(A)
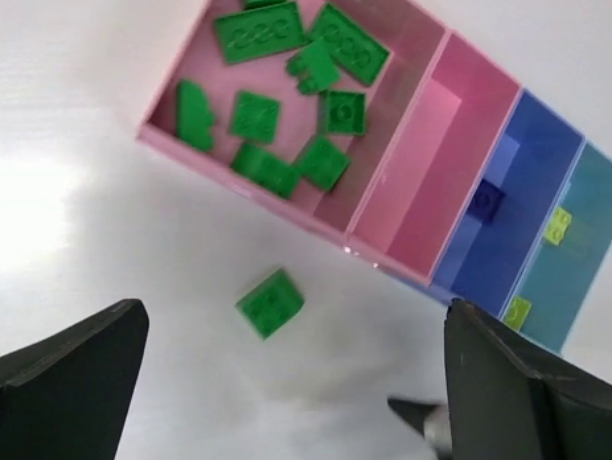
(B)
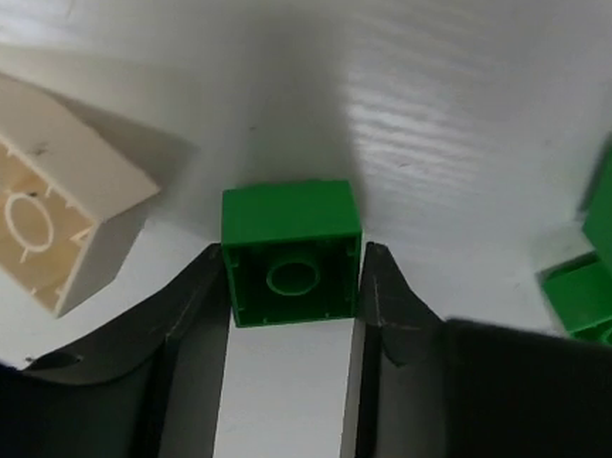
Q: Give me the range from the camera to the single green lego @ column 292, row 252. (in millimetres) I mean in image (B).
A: It's roughly 134 millimeters from the lens.
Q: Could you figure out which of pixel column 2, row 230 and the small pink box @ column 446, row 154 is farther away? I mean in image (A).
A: That's the small pink box @ column 446, row 154.
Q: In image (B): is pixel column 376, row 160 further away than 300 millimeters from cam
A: no
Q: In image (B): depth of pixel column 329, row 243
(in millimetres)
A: 137 millimeters or so.
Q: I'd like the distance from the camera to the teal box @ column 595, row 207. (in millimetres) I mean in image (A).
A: Roughly 468 millimeters.
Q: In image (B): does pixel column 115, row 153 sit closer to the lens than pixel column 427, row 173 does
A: yes
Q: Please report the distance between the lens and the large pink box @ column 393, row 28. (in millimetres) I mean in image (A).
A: 395 millimeters or so.
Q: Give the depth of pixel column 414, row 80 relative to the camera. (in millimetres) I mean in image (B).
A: 128 millimeters from the camera.
